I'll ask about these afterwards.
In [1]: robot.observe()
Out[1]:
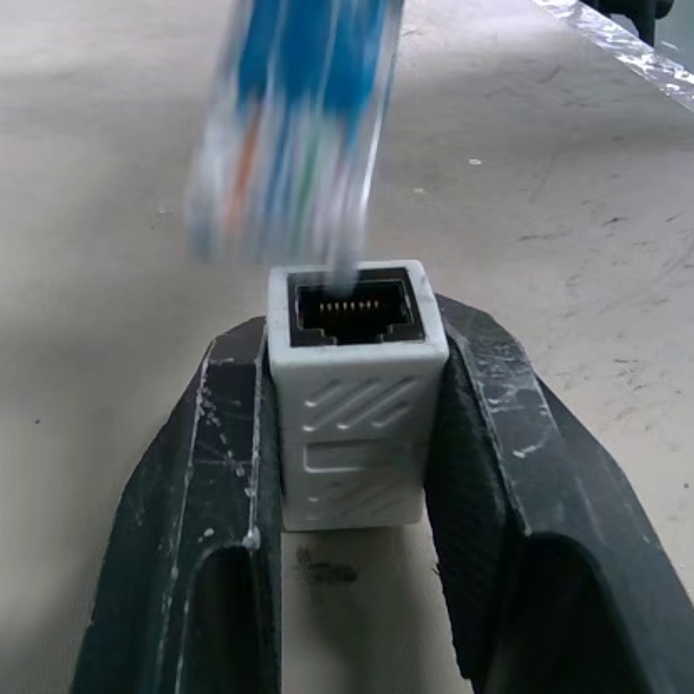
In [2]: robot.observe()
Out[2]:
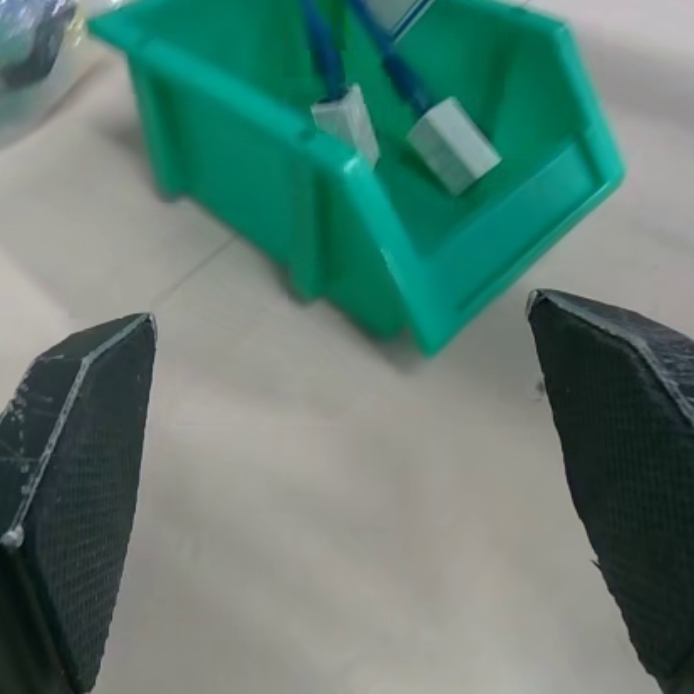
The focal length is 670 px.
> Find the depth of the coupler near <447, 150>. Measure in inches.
10.3 inches.
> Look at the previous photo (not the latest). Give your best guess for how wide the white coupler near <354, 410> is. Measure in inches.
0.7 inches.
